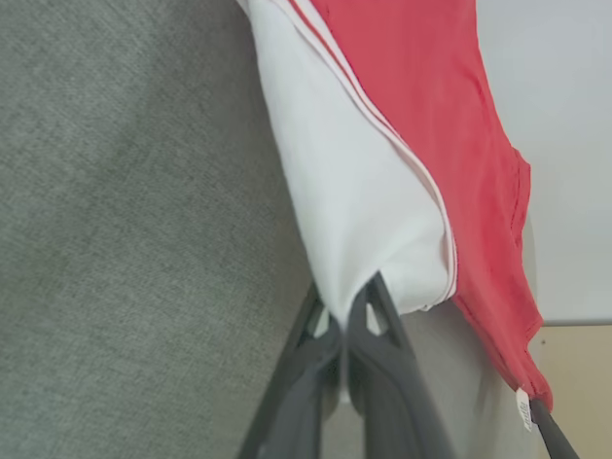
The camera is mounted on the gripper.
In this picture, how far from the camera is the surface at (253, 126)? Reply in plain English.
Looking through the camera, the surface at (253, 126) is about 0.226 metres away.
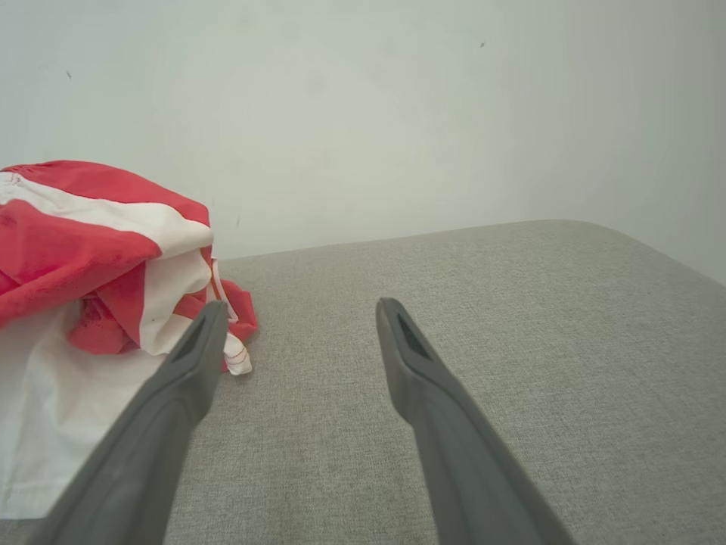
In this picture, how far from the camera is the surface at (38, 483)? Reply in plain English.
Looking through the camera, the surface at (38, 483) is about 0.153 metres away.
